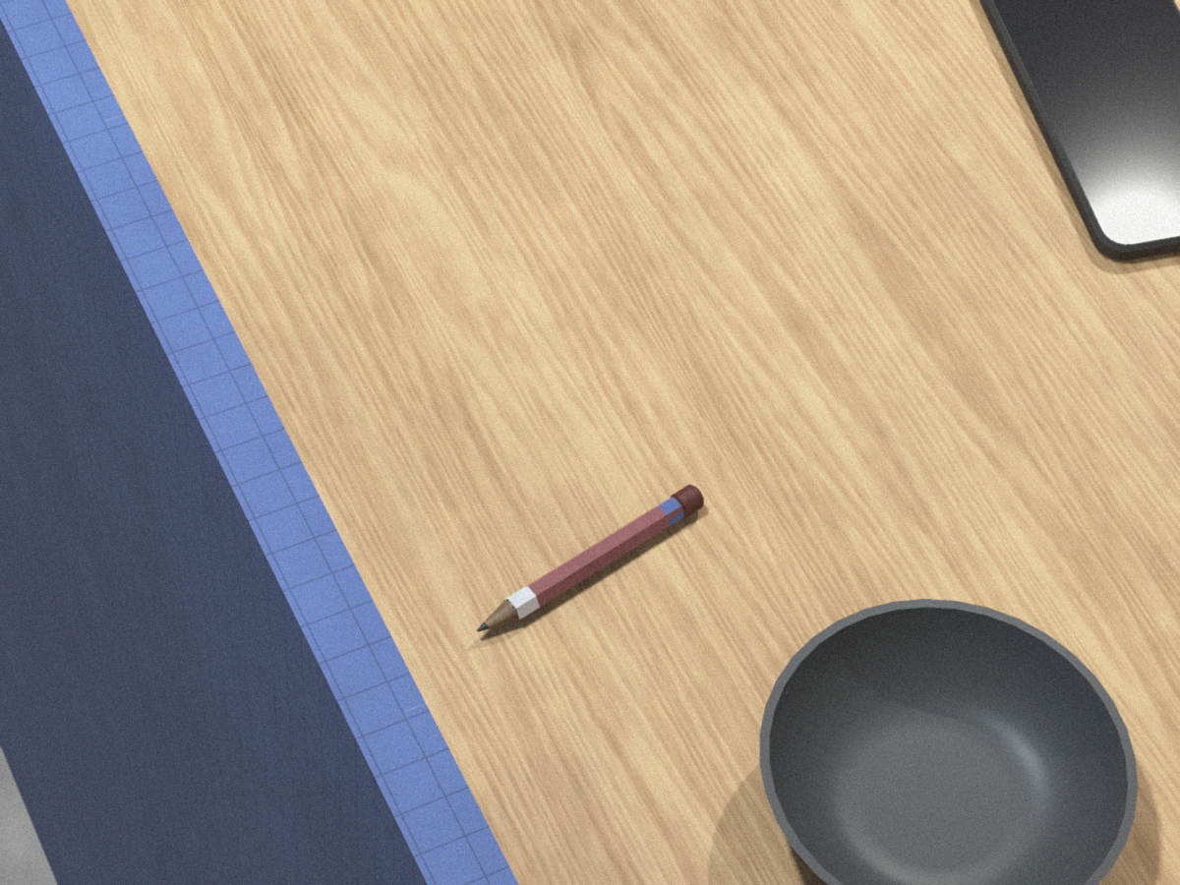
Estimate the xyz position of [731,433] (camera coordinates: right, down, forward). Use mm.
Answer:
(47, -3, 910)

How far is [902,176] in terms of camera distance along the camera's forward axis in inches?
38.59

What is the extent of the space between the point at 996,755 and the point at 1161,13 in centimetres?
32.8

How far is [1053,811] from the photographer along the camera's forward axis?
82.8 centimetres

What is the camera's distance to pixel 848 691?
84.2 centimetres

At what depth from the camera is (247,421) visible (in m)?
0.731

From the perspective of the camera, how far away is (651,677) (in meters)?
0.854

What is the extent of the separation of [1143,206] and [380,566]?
0.306 metres

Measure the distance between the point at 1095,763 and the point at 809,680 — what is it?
8.9cm

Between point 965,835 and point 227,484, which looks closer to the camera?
point 227,484

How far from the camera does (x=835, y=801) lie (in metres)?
0.827

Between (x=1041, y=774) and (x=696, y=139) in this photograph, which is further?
(x=696, y=139)

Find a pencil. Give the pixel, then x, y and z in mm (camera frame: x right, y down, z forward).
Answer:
[596, 557], at (2, 36, 869)

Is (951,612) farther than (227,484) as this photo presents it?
Yes

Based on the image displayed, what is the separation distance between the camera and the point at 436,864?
0.659 m

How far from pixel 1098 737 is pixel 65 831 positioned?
87.5 centimetres

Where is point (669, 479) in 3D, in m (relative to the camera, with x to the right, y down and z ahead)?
(0.026, 0.012, 0.898)

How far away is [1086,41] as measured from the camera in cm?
101.3
